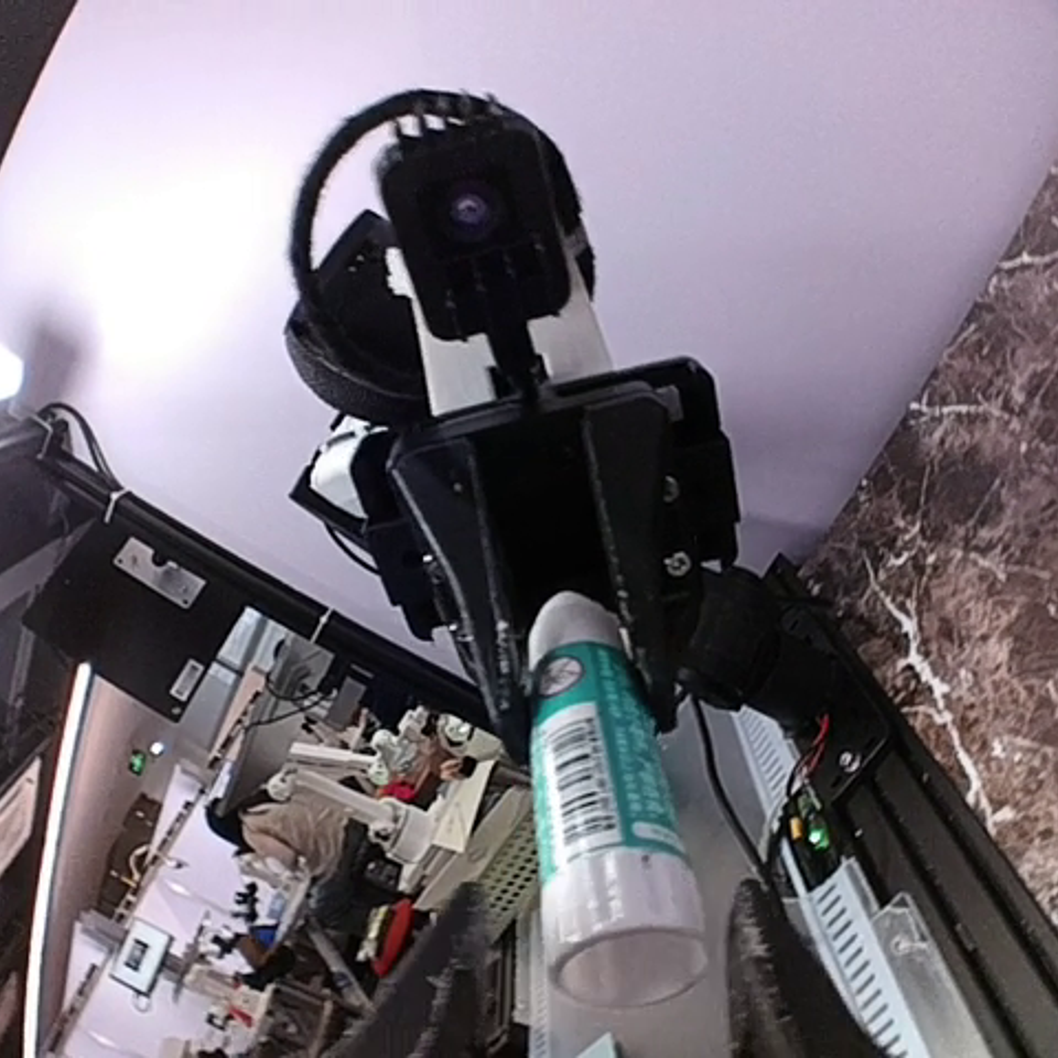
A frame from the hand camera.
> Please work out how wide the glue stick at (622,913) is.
Maybe 2.0 cm.
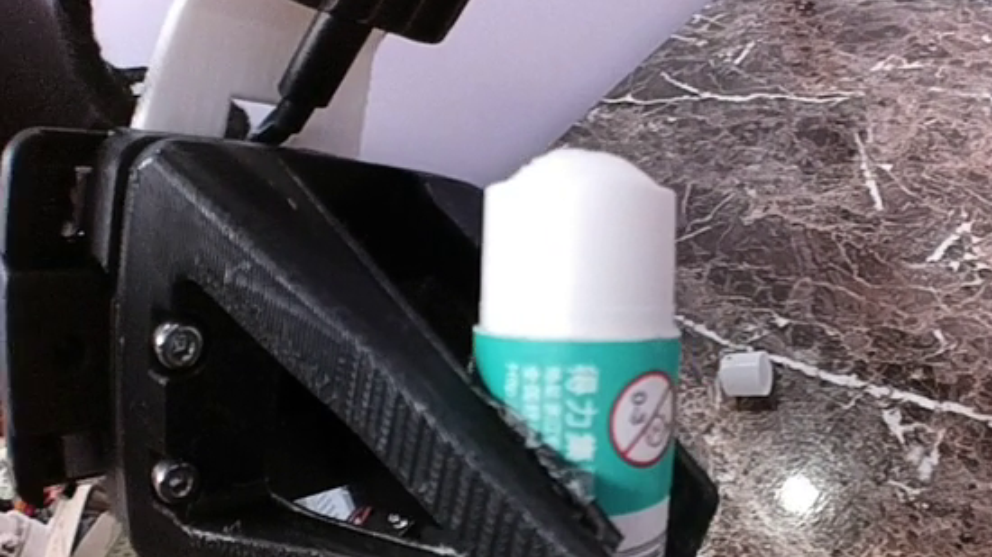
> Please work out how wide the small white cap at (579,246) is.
Maybe 2.0 cm.
